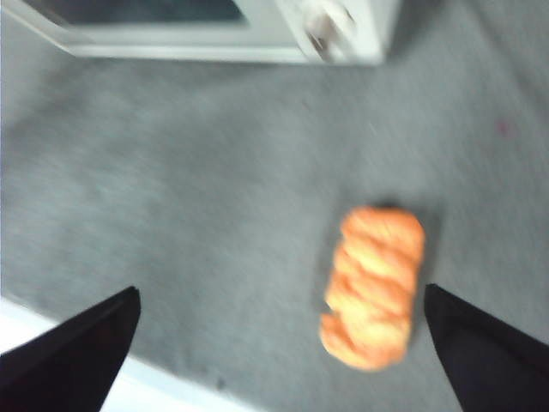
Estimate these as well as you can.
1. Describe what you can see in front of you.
I see a golden-orange, braided-looking item that resembles bread lying on a grey surface. Part of a silver or white appliance-like object with a dark panel is at the top, and a white strip runs along the lower left. Two dark gripper tips reach in from the lower left and lower right edges.
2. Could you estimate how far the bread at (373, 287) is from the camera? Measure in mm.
260 mm
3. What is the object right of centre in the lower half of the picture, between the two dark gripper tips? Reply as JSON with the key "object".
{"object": "a golden-orange, bread-like item with a twisted or braided surface"}
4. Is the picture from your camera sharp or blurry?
The picture is blurry, with soft edges throughout.
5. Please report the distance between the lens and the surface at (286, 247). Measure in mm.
318 mm
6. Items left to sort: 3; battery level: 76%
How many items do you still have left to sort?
I have 3 items left to sort.
